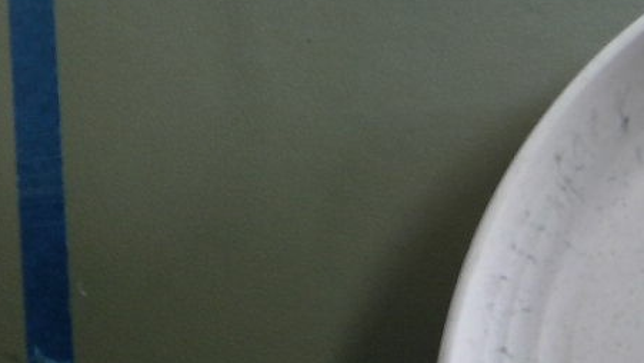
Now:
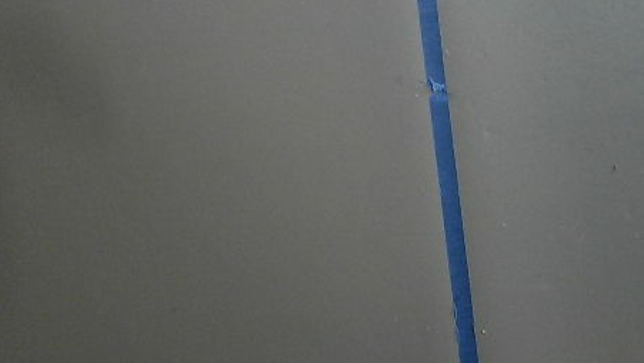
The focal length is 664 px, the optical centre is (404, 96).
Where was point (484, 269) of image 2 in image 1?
out of view
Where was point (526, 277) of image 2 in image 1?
out of view
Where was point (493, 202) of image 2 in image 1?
out of view
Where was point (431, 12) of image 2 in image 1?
[58, 192]
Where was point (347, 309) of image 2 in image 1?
out of view
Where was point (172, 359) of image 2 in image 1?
out of view
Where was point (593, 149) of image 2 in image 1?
out of view
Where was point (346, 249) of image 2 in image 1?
out of view
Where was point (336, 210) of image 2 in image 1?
out of view
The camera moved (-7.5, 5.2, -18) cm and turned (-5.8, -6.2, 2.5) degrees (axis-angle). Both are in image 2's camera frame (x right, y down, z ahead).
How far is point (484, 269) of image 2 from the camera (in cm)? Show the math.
In image 1: out of view, so can't triangulate
Depth by eye ≈ 34.6 cm
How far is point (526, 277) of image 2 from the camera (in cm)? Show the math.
In image 1: out of view, so can't triangulate
Depth by eye ≈ 34.7 cm
